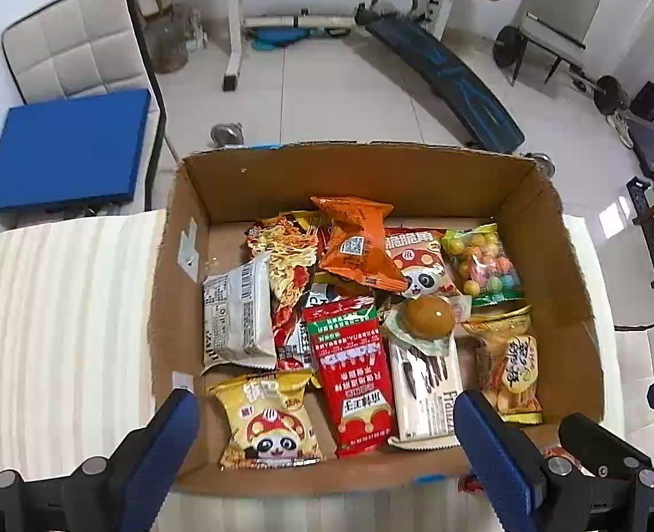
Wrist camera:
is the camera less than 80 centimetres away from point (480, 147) no
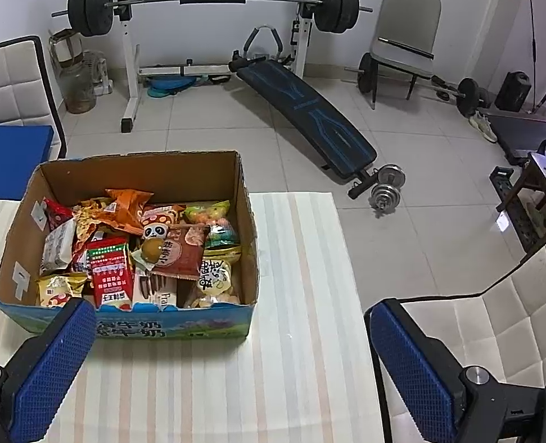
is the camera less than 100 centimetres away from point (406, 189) no
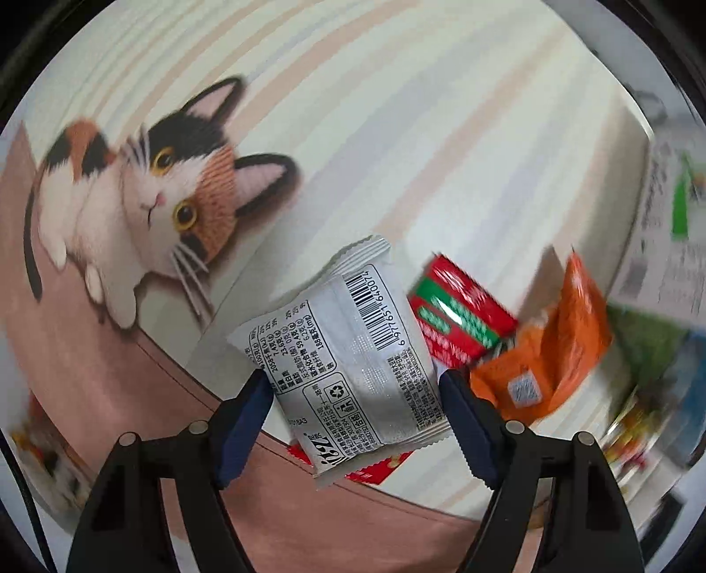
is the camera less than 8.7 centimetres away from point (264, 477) no
